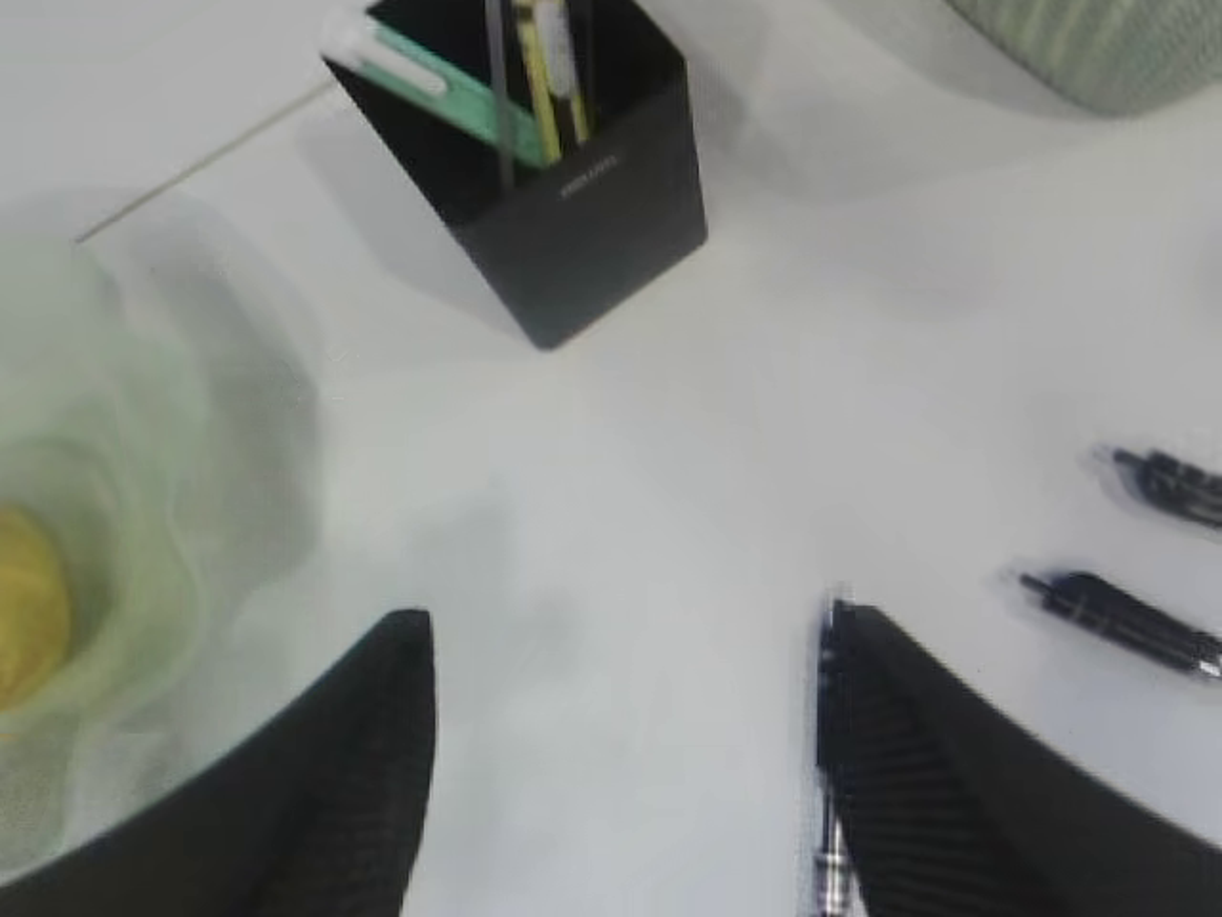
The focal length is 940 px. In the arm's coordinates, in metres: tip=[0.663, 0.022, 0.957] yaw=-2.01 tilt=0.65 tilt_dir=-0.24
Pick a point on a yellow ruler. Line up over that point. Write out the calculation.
Yellow ruler: at (548, 79)
Where the gripper would land: (707, 681)
Error right in the image ≈ -0.039 m
Error up in the image ≈ 0.171 m
Image right, in the arm's axes = (cos(yaw), sin(yaw)) = (cos(-2.01), sin(-2.01)) = (-0.425, -0.905)
Image up, in the arm's axes = (-sin(yaw), cos(yaw)) = (0.905, -0.425)
Move = error right * image right + error up * image up = -0.039 * (-0.425, -0.905) + 0.171 * (0.905, -0.425) = (0.171, -0.037) m
New position = tip + move = (0.663, 0.022) + (0.171, -0.037) = (0.834, -0.015) m
Length of the move = sqrt(0.171^2 + (-0.037)^2) = 0.175 m
Lined up to begin with (within 0.02 m)? 0.175 >= 0.02, so no
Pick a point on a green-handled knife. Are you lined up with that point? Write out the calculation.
Green-handled knife: at (461, 92)
Where the gripper would land: (707, 681)
Error right in the image ≈ -0.064 m
Error up in the image ≈ 0.165 m
Image right, in the arm's axes = (cos(yaw), sin(yaw)) = (cos(-2.01), sin(-2.01)) = (-0.425, -0.905)
Image up, in the arm's axes = (-sin(yaw), cos(yaw)) = (0.905, -0.425)
Move = error right * image right + error up * image up = -0.064 * (-0.425, -0.905) + 0.165 * (0.905, -0.425) = (0.177, -0.012) m
New position = tip + move = (0.663, 0.022) + (0.177, -0.012) = (0.840, 0.010) m
Length of the move = sqrt(0.177^2 + (-0.012)^2) = 0.177 m
Lined up (within 0.02 m)? 0.177 >= 0.02, so no
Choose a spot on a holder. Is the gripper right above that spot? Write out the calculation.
Holder: at (575, 191)
Where the gripper would land: (707, 681)
Error right in the image ≈ -0.028 m
Error up in the image ≈ 0.126 m
Image right, in the arm's axes = (cos(yaw), sin(yaw)) = (cos(-2.01), sin(-2.01)) = (-0.425, -0.905)
Image up, in the arm's axes = (-sin(yaw), cos(yaw)) = (0.905, -0.425)
Move = error right * image right + error up * image up = -0.028 * (-0.425, -0.905) + 0.126 * (0.905, -0.425) = (0.126, -0.028) m
New position = tip + move = (0.663, 0.022) + (0.126, -0.028) = (0.789, -0.006) m
Length of the move = sqrt(0.126^2 + (-0.028)^2) = 0.129 m
Lined up (within 0.02 m)? 0.129 >= 0.02, so no
